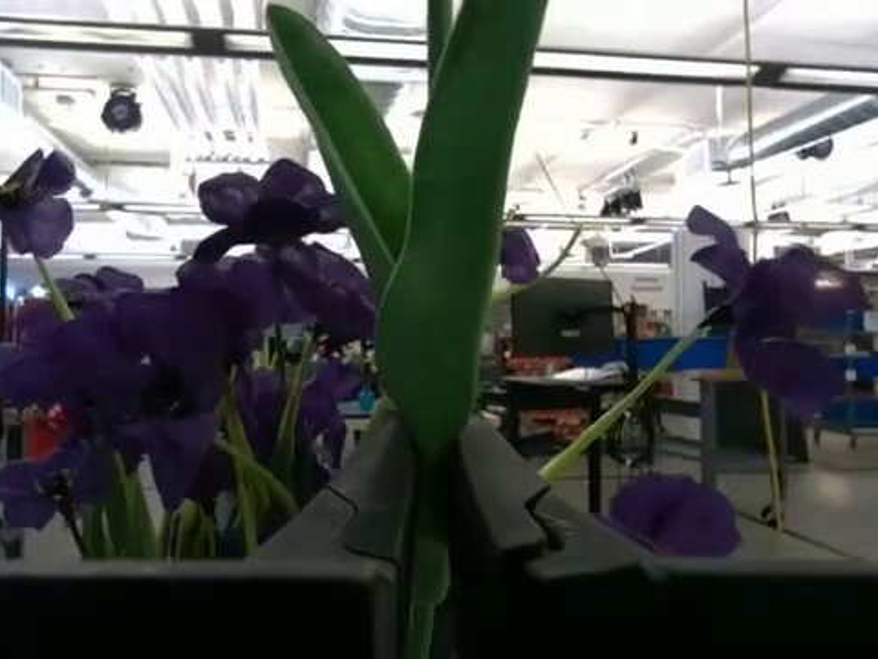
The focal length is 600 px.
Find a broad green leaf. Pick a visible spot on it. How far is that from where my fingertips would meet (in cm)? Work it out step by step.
Where the fingertips would meet: at (420, 439), depth ≈ 11.0 cm
Broad green leaf: at (430, 317), depth ≈ 9.5 cm
Ahead = object depth - fingertip depth = 9.5 - 11.0 = -1.5 cm
Right of the fingertips ≈ 0.0 cm
Down from the fingertips ≈ -2.2 cm
Distance = √(ahead² + right² + down²) = √((-1.5)² + 0.0² + (-2.2)²) = 2.7 cm
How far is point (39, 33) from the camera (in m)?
2.27
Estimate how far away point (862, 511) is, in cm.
376.2
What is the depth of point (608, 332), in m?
3.15
